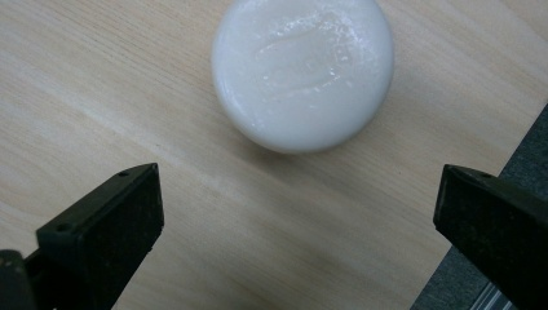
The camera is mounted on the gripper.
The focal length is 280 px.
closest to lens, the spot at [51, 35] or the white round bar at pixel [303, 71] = the white round bar at pixel [303, 71]
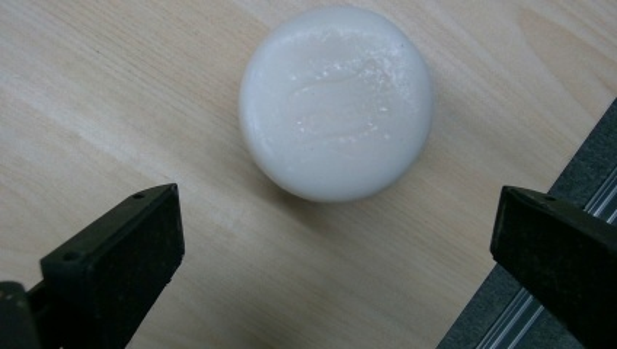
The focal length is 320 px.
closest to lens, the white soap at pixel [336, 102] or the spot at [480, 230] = the white soap at pixel [336, 102]
